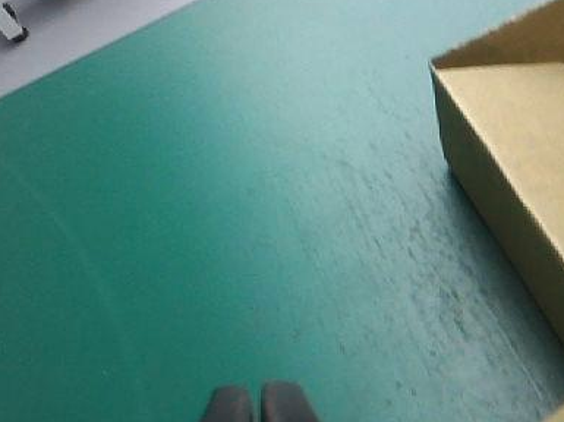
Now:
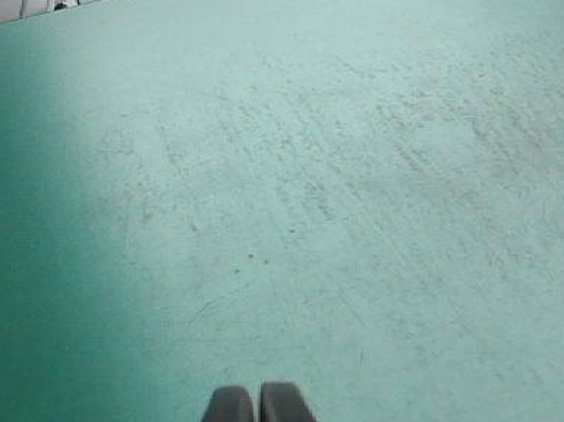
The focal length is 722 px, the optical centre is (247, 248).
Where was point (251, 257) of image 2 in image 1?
[399, 387]
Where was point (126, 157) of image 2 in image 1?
[266, 252]
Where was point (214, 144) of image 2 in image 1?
[345, 233]
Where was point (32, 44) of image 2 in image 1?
[143, 80]
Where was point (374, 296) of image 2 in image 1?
out of view
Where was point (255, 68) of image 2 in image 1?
[371, 114]
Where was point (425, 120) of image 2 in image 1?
hidden
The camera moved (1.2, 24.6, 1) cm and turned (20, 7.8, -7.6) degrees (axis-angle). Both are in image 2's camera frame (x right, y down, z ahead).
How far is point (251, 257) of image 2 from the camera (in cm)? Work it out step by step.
Match in image 1: (399, 387)
Lens distortion: small
With the camera's turn undone = (399, 387) rotated by (-20, -7.8, 7.6) degrees = (272, 690)
Disparity in y = 690 - 257 = 433 px
Pixels from centre = 690 - 248 = 442 px
Depth = (focal length * move down - pixels from centre * move ahead) / disparity = (722 * 24.6 - 442 * 1) / 433 = (17761.2 - 442) / 433 = 17319.2 / 433 = 40.0 cm
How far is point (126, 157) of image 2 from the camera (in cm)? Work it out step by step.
Match in image 1: (266, 252)
Lens distortion: small
With the camera's turn undone = (266, 252) rotated by (-20, -7.8, 7.6) degrees = (146, 512)
Disparity in y = 512 - 157 = 355 px
Pixels from centre = 512 - 248 = 264 px
Depth = (focal length * move down - pixels from centre * move ahead) / disparity = (722 * 24.6 - 264 * 1) / 355 = (17761.2 - 264) / 355 = 17497.2 / 355 = 49.3 cm
